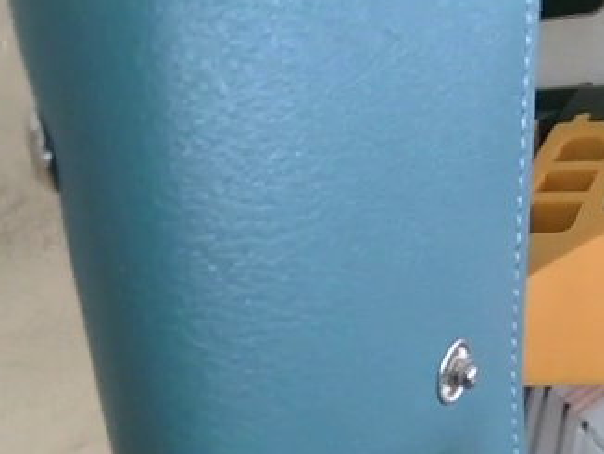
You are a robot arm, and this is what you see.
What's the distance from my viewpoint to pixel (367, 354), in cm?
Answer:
7.2 cm
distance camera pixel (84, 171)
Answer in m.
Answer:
0.055 m
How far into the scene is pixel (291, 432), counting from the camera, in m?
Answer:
0.065 m
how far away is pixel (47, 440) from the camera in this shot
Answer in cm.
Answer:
39.1 cm
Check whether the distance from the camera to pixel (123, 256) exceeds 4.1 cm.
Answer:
yes
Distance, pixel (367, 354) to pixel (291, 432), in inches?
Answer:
0.4 in
